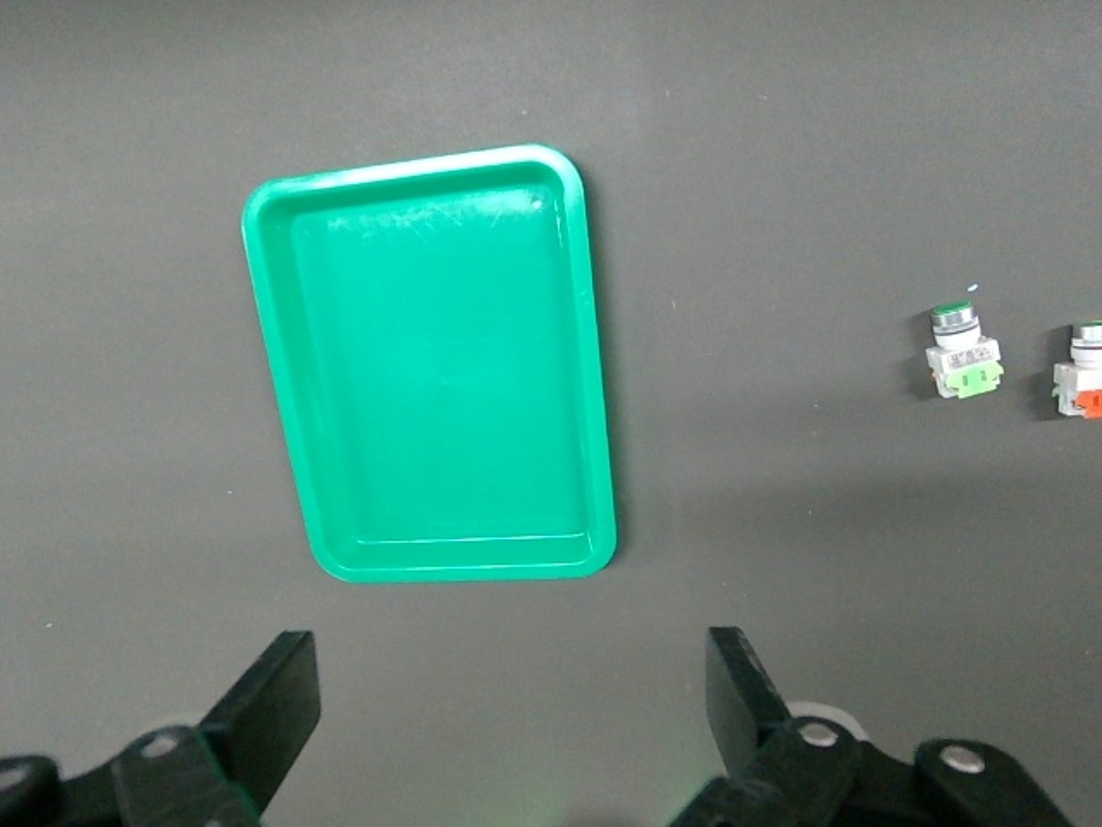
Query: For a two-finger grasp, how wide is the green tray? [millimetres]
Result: It's about 264 millimetres across.
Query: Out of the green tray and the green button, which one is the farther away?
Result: My answer is the green tray.
